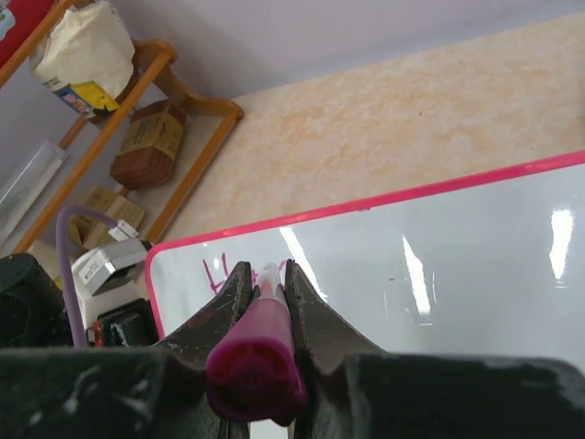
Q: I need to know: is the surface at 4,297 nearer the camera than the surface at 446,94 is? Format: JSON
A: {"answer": true}
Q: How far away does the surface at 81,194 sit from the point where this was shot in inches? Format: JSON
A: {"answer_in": 28.1}
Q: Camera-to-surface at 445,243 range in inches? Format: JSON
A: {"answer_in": 8.1}
